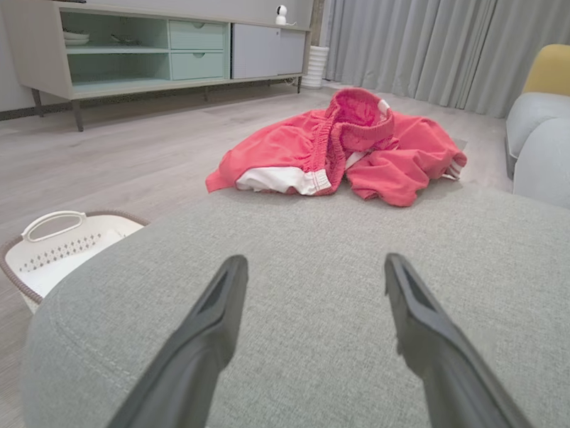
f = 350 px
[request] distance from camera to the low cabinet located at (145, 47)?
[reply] 1.86 m
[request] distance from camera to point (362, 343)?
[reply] 0.21 m
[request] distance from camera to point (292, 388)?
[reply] 0.19 m
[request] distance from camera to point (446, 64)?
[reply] 3.38 m
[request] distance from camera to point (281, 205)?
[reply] 0.37 m
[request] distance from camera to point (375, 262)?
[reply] 0.28 m
